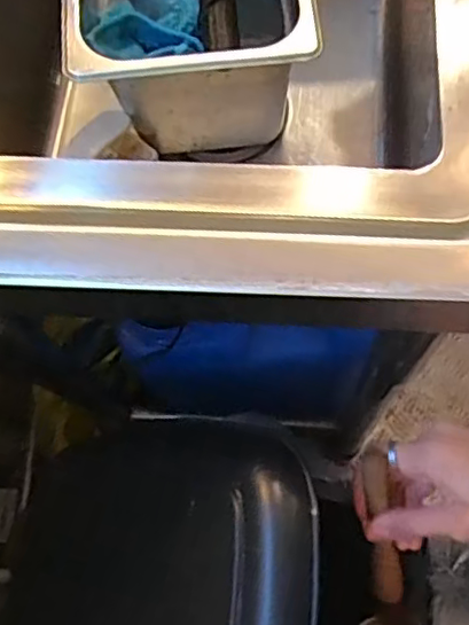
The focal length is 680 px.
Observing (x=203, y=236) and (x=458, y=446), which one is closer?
(x=203, y=236)

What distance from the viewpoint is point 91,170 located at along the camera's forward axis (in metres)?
0.369

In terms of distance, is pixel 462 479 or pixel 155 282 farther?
pixel 462 479

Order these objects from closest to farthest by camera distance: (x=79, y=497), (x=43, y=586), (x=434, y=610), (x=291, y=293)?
(x=291, y=293)
(x=434, y=610)
(x=43, y=586)
(x=79, y=497)

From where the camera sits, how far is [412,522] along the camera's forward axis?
43.7 centimetres

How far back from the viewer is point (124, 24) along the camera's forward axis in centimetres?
48.9

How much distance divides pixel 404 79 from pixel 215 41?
223 mm

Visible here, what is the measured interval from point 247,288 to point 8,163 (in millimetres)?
150

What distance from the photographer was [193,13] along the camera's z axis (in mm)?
507

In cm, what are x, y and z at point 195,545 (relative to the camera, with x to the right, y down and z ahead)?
(-5.4, 32.9, 98.3)

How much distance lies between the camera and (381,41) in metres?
0.614

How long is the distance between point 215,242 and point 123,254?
46mm

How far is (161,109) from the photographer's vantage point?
521 mm

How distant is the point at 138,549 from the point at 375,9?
746 mm

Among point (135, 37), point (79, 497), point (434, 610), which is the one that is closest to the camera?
point (135, 37)

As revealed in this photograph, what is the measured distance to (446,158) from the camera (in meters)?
0.358

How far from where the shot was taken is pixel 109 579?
3.018 feet

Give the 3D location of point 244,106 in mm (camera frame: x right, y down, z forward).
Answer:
(8, -162, 529)

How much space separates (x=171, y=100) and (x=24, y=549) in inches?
25.42

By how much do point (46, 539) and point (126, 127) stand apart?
0.604 metres

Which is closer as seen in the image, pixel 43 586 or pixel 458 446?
pixel 458 446

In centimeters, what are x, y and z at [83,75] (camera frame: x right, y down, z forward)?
(-9.9, -15.6, 45.1)

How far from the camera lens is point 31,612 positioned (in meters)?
0.840
